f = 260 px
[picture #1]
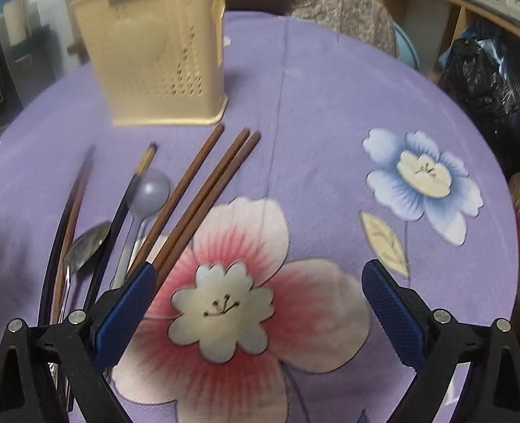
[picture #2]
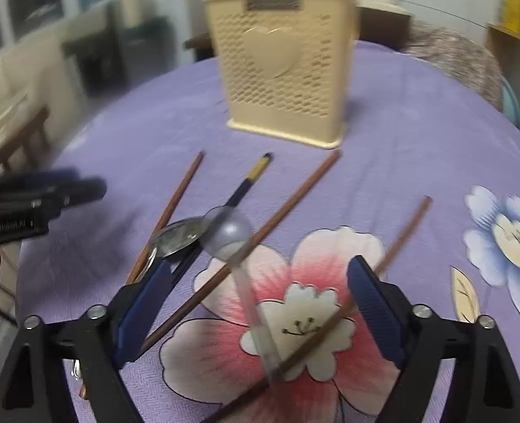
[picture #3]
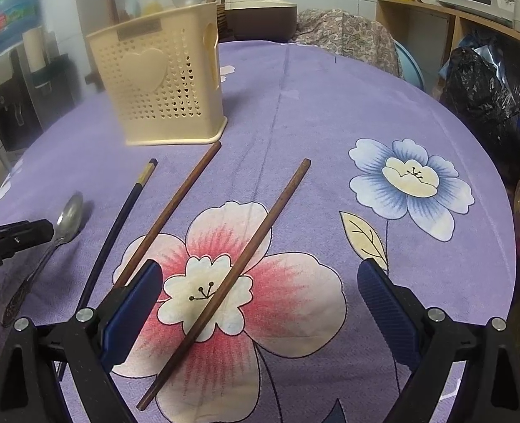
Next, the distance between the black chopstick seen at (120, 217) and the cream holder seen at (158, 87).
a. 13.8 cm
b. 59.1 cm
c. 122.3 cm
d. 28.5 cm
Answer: a.
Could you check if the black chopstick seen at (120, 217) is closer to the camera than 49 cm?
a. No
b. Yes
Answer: b.
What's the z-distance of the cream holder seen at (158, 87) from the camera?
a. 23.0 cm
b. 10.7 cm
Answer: a.
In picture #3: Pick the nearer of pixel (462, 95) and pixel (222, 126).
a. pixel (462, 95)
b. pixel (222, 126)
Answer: b.
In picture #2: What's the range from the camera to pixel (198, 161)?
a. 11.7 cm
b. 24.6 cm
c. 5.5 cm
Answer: b.
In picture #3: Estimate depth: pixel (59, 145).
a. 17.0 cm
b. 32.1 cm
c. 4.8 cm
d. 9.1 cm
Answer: b.
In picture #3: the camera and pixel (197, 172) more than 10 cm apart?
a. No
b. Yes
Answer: b.
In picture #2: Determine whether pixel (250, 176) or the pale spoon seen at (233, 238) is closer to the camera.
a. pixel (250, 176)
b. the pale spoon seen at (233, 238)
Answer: b.
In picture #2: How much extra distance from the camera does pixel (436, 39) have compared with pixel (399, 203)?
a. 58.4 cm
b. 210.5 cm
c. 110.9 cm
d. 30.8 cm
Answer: d.
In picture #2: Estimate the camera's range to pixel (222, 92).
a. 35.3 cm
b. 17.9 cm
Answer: a.
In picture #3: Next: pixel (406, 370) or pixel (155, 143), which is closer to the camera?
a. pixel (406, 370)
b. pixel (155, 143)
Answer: a.
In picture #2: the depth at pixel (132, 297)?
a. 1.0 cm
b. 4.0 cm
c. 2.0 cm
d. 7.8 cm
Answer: d.
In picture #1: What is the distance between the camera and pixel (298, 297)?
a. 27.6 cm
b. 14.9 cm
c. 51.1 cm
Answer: b.
